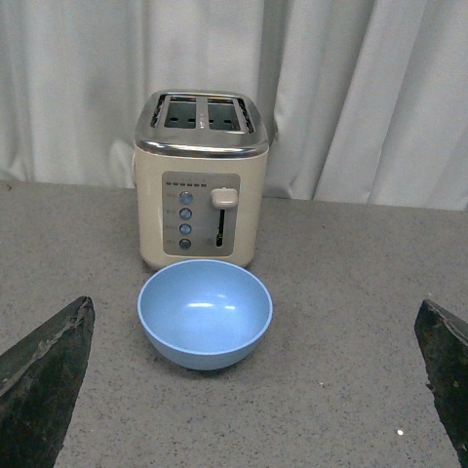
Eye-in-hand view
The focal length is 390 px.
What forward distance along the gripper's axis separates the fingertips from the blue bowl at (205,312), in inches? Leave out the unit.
11

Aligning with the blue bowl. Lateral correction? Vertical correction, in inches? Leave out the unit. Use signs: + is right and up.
[-1, -9]

